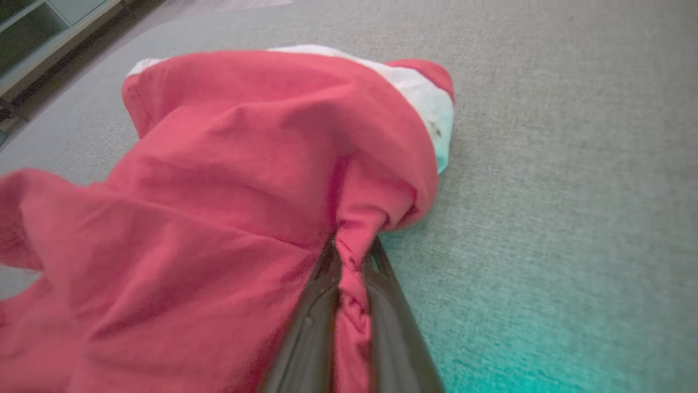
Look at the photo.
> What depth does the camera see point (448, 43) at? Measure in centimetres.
Depth: 15.6 cm.
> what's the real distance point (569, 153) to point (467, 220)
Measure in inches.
I'd say 1.9 in.
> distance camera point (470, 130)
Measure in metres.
It's about 0.116 m away.
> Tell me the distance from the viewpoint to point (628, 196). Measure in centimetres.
Looks like 8.7 cm.
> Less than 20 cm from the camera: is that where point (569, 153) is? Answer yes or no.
Yes
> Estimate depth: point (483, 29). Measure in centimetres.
15.7 cm.
